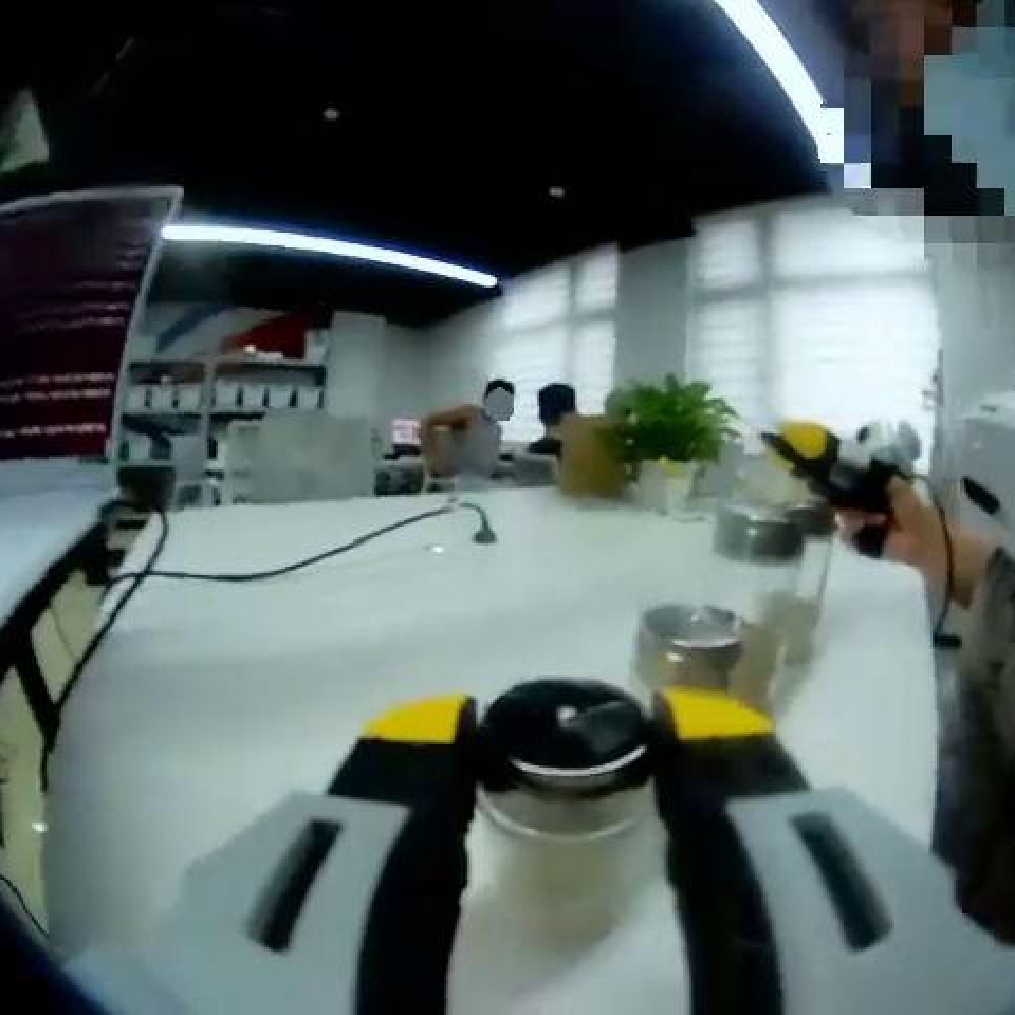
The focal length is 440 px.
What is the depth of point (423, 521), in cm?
81.1
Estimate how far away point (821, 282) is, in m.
2.143
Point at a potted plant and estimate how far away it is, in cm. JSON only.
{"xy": [671, 428], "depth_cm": 111.7}
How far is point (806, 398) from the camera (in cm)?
234.1
